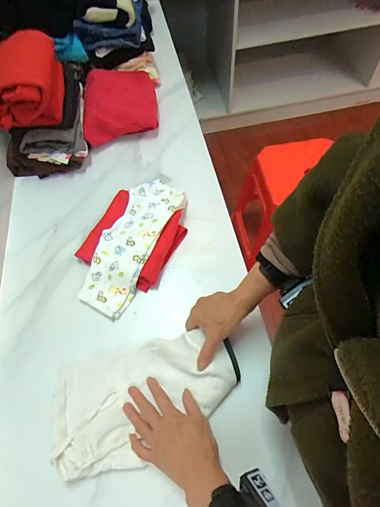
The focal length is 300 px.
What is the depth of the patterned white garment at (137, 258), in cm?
60.8
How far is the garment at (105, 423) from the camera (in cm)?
46.3
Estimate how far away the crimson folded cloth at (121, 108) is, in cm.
79.7
